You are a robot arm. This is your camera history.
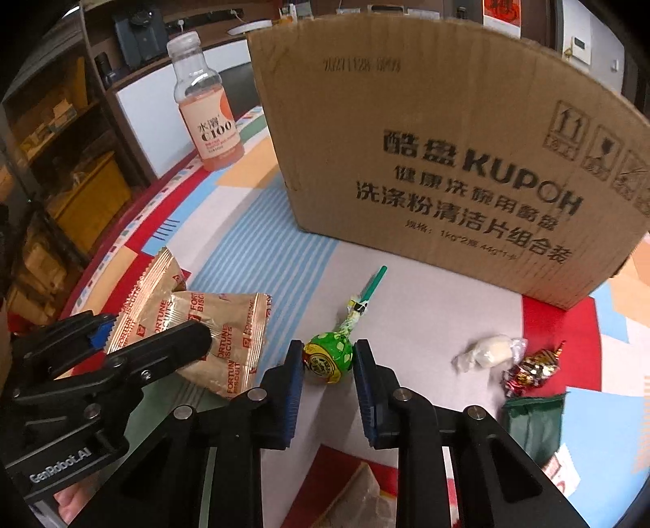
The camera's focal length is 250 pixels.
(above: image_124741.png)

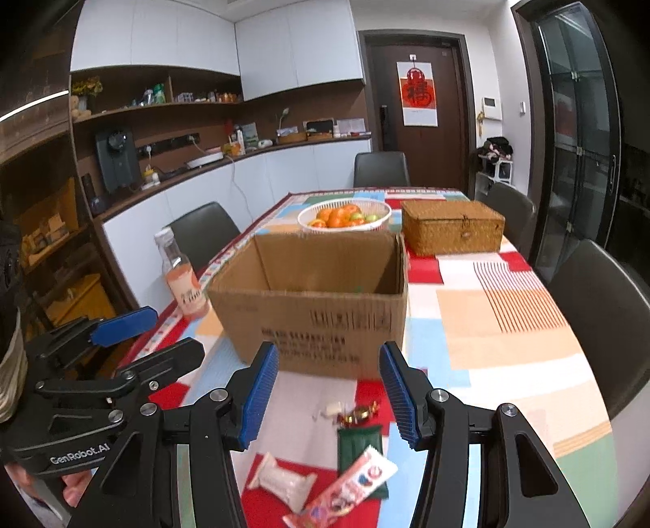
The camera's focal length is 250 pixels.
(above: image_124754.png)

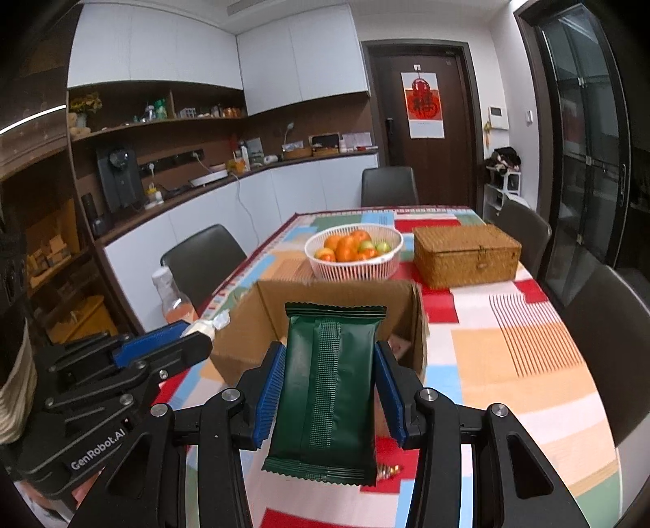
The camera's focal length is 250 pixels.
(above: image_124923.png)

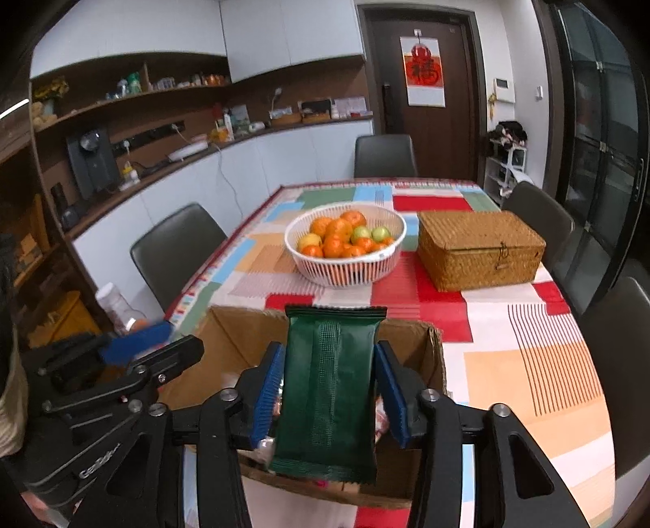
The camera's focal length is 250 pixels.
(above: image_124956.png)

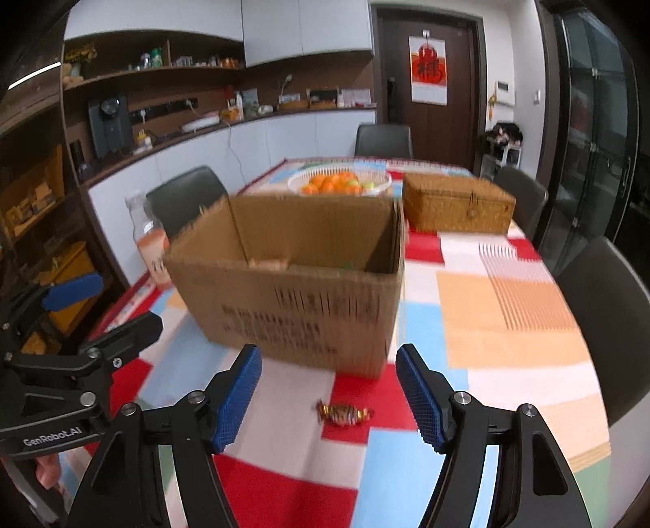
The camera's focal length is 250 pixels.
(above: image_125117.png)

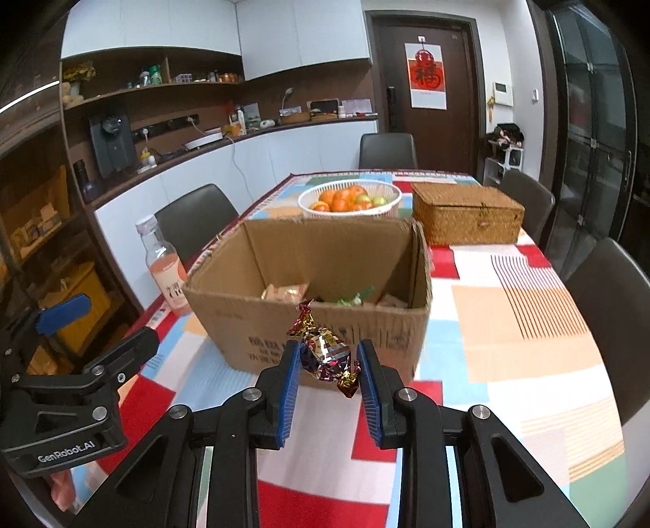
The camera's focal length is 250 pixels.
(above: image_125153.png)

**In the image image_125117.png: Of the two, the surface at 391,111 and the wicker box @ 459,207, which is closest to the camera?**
The wicker box @ 459,207

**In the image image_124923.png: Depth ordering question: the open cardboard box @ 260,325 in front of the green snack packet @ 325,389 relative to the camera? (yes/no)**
No

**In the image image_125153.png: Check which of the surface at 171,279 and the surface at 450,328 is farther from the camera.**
The surface at 171,279

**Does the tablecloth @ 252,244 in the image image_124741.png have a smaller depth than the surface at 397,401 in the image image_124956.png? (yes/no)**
No

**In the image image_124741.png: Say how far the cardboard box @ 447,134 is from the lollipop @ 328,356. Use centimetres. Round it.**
11 cm

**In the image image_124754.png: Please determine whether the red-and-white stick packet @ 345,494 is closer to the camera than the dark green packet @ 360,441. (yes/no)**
Yes

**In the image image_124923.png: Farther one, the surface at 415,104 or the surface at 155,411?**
The surface at 415,104

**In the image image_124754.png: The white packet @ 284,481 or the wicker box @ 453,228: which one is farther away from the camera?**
The wicker box

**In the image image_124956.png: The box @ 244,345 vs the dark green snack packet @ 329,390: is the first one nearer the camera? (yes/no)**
No

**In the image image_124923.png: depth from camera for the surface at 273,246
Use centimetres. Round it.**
91 cm

